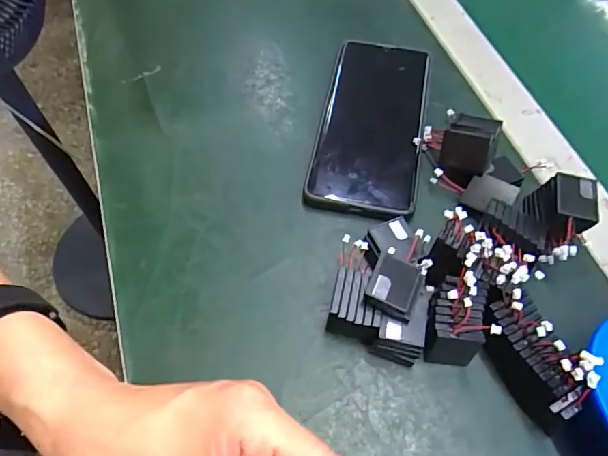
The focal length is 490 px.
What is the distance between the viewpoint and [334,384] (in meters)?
0.276

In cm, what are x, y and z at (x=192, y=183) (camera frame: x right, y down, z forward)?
(-7.9, -3.2, 35.1)

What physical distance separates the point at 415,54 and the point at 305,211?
0.170 meters

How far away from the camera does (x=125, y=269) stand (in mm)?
314

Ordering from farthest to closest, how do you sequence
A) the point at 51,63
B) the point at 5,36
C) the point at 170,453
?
the point at 51,63 > the point at 5,36 > the point at 170,453

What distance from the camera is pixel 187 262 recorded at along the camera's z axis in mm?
314

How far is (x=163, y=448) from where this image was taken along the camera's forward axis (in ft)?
0.606

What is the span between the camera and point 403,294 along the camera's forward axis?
0.271 m

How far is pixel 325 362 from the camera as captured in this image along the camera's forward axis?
28.3 cm

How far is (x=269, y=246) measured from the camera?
12.82 inches

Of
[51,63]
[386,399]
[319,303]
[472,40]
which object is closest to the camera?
[386,399]

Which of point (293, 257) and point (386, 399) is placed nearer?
point (386, 399)

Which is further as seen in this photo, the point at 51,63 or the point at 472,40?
the point at 51,63

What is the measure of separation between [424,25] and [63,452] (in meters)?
0.435

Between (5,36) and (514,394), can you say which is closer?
(514,394)

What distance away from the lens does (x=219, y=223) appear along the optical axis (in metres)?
0.332

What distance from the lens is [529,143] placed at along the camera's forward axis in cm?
38.7

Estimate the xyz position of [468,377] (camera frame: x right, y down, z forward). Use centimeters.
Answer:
(9.4, 8.6, 28.1)

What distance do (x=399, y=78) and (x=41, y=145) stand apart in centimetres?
59.4

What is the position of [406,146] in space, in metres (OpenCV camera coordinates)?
(0.074, -0.058, 0.356)

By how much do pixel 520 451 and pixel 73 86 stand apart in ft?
4.871

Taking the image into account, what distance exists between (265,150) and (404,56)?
141mm

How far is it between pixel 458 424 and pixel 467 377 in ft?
0.090
